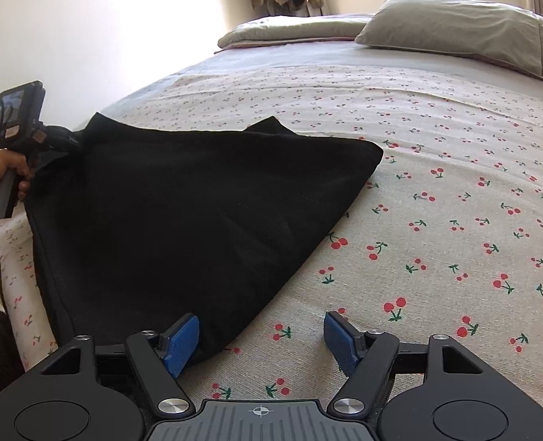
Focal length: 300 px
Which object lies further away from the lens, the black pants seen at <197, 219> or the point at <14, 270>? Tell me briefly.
the point at <14, 270>
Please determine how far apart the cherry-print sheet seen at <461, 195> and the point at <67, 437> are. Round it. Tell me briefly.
~0.27 m
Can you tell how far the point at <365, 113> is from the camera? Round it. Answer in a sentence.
It's roughly 0.35 m from the lens.
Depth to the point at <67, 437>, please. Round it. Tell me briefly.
0.03 m.
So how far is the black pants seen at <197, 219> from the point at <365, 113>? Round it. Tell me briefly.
About 0.26 m, straight-line.
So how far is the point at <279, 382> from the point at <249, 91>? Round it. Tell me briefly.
approx 0.54 m
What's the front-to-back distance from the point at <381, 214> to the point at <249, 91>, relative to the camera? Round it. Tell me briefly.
0.34 m farther.
